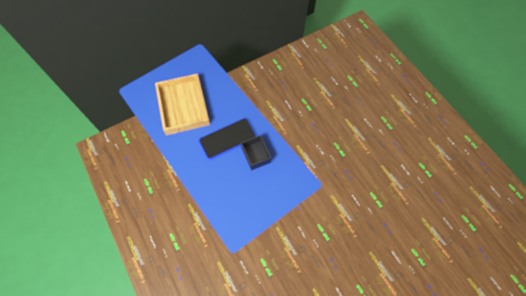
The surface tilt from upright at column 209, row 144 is 90 deg.
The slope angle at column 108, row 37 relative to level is 90 deg.
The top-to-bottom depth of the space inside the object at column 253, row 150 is 3.4 centimetres.
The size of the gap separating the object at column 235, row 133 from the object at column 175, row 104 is 2.8 centimetres.
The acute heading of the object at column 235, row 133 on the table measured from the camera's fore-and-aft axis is 62 deg.
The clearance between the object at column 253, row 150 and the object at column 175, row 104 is 11.9 centimetres.
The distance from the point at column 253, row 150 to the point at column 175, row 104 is 27.6 centimetres.
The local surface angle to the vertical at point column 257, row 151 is 90 deg.
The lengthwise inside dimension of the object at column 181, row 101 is 15.1 centimetres.
